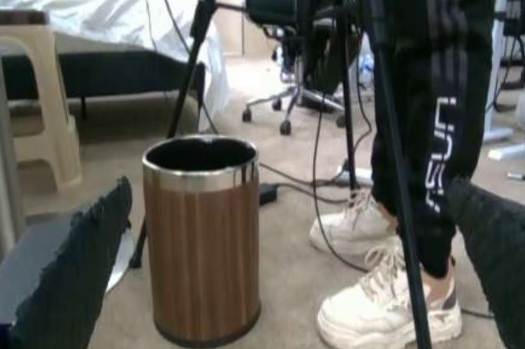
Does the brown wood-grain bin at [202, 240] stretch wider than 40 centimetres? No
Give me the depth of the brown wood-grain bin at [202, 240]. I'd estimate 652 millimetres.
